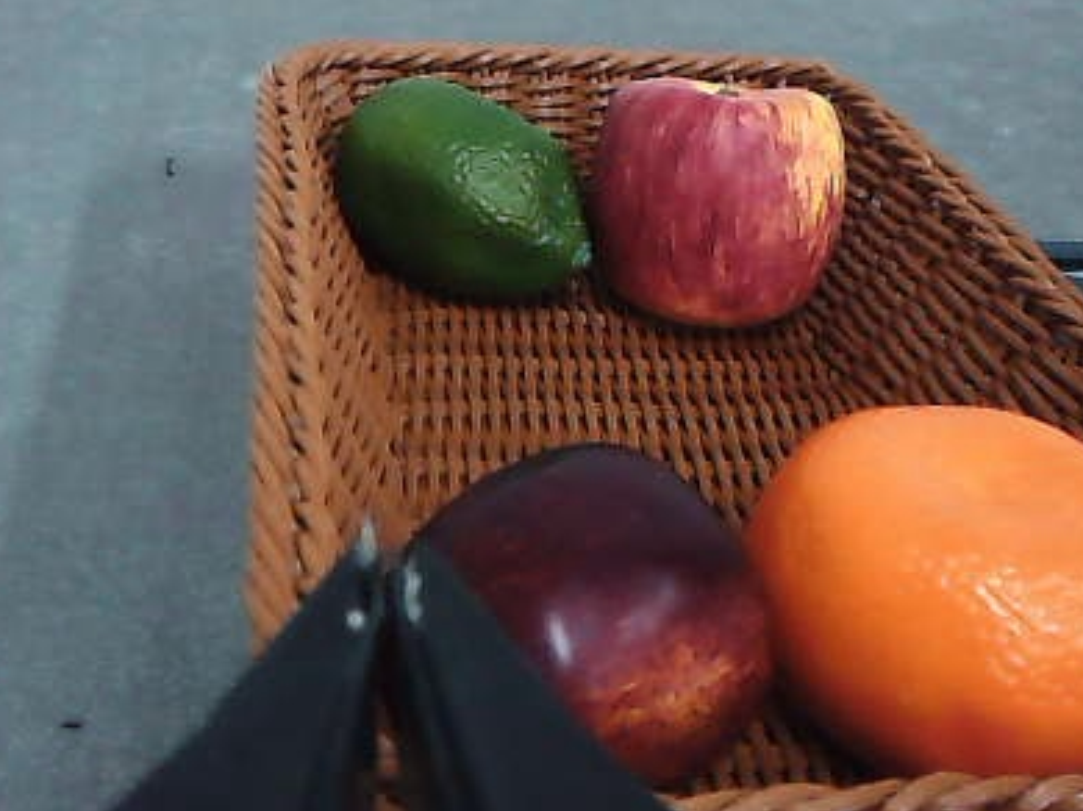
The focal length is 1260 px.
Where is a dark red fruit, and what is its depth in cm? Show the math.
Location: (615, 604)
Edges: (519, 465), (743, 726)
Span in pixels = sqrt((743 - 519)^2 + (726 - 465)^2) = 344 px
Real span ≈ 5.6 cm
Distance from the camera = focal length * real span / span in pixels = 1260 * 5.6 / 344 = 20.5 cm
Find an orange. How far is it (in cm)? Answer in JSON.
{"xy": [976, 590], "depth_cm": 21.1}
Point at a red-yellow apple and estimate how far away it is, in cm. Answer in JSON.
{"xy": [720, 201], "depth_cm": 33.6}
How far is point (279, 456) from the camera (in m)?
0.228
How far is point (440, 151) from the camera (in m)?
0.355
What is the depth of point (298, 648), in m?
0.102
